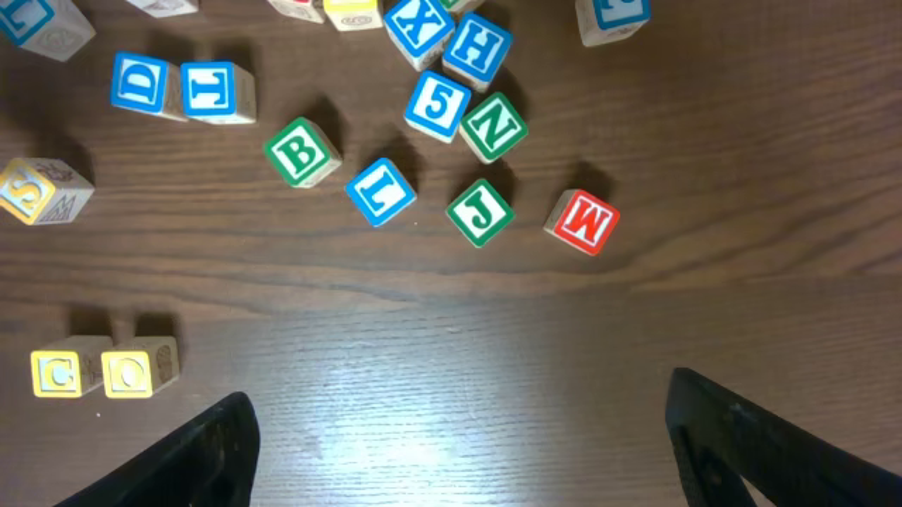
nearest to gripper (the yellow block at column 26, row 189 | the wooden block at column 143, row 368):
the wooden block
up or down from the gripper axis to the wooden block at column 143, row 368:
down
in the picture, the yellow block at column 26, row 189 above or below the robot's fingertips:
above
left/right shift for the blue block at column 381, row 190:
3.9cm left
